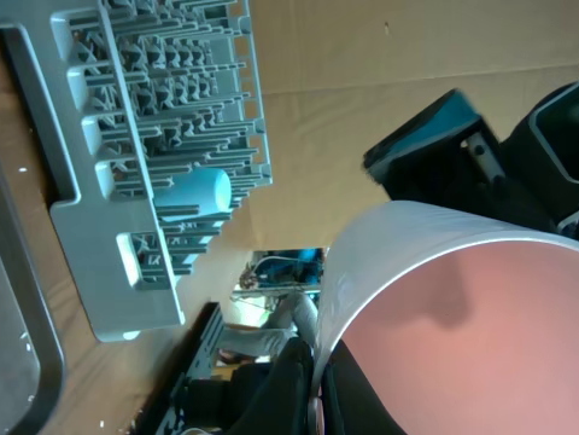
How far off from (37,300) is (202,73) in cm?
48.5

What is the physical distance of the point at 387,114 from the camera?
2.908ft

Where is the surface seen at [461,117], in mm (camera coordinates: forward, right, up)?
(192, 86, 50)

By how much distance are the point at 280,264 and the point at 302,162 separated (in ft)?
7.556

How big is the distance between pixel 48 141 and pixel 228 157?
395 mm

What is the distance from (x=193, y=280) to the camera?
68.0 cm

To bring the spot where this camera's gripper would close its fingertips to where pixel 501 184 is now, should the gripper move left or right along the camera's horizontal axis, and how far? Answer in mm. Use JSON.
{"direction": "right", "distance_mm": 109}

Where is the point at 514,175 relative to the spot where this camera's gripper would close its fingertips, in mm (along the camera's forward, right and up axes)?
(109, 117, 56)

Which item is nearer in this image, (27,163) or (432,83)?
(27,163)

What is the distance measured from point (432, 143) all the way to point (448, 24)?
2.497ft

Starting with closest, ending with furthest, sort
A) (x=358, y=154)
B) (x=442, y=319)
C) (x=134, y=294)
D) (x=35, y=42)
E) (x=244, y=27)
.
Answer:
1. (x=442, y=319)
2. (x=35, y=42)
3. (x=134, y=294)
4. (x=244, y=27)
5. (x=358, y=154)

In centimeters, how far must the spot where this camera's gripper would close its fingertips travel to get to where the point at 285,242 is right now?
96.1

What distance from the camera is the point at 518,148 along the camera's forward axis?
0.199 meters

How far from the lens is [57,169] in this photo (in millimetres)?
368

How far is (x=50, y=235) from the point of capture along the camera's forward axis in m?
0.374

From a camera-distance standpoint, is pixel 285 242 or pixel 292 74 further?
pixel 285 242

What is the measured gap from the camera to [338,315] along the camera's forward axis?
88mm

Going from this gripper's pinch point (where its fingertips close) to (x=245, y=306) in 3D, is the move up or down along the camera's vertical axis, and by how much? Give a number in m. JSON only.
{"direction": "down", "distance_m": 0.662}

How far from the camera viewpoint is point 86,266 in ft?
1.288

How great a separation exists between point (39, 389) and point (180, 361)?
0.270 meters

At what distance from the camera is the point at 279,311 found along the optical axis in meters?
2.179

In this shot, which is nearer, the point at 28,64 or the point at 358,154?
the point at 28,64

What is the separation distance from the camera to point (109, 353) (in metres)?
0.449

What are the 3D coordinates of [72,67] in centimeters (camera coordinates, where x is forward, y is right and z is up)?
(32.6, -17.5, 12.2)

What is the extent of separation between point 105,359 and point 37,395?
0.316 feet

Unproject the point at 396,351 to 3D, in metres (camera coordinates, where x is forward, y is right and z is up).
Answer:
(0.148, 0.041, -0.051)

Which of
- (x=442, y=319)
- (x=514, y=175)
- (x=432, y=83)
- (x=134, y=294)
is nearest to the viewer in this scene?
(x=442, y=319)
